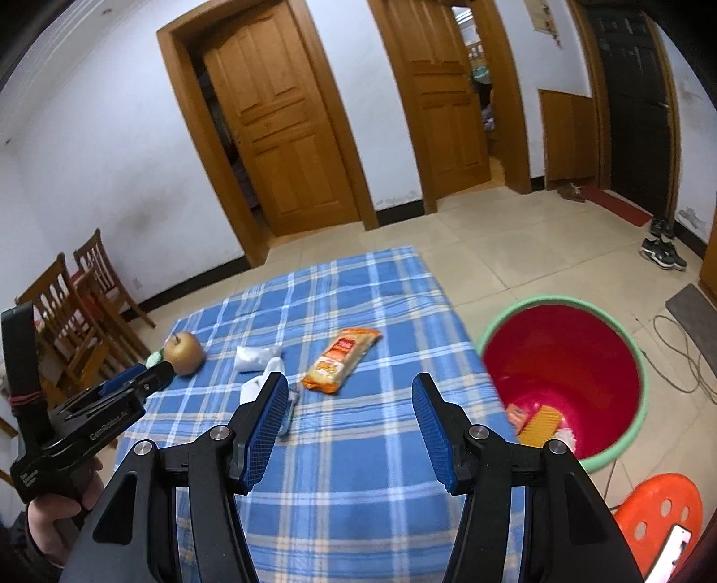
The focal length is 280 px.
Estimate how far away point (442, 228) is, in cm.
167.2
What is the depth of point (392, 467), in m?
0.217
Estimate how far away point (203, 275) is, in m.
1.956
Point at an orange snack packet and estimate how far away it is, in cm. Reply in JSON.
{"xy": [339, 359], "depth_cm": 30.7}
